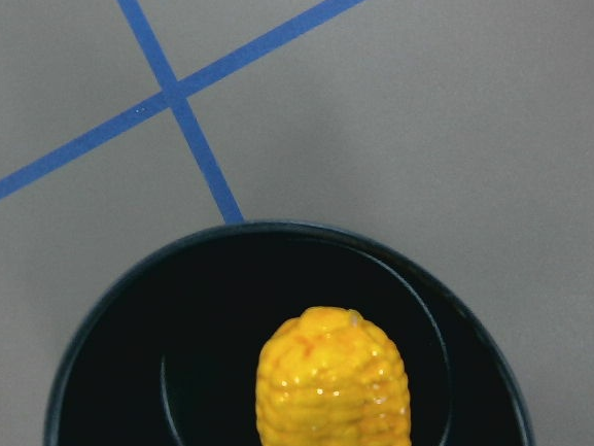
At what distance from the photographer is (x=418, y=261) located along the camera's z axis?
0.24m

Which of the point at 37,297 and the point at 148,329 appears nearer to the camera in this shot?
the point at 148,329

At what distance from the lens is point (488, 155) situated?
0.781 ft

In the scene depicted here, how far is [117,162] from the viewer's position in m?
0.26

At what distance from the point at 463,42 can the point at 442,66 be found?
0.051 feet

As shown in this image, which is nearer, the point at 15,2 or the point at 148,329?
the point at 148,329

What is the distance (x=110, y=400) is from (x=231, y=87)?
165 mm

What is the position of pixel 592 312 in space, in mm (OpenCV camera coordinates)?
(145, 44, 235)

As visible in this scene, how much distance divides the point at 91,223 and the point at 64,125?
57mm

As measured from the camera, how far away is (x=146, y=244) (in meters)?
0.26

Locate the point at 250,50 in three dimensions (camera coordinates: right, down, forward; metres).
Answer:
(-0.025, -0.091, 0.250)

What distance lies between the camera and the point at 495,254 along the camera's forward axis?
239 mm

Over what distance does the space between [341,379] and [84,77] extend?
0.21 m

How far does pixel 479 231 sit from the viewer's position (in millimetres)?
240

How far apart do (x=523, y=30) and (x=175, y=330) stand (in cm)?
23.1

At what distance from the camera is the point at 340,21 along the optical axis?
24.4cm

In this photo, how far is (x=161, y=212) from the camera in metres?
0.26

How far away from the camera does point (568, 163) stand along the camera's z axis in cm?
23.3

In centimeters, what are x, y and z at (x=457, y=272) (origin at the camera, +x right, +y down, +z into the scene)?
(8.1, 2.5, 24.2)

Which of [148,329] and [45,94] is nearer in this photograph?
[148,329]

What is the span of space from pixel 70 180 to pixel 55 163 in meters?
0.01
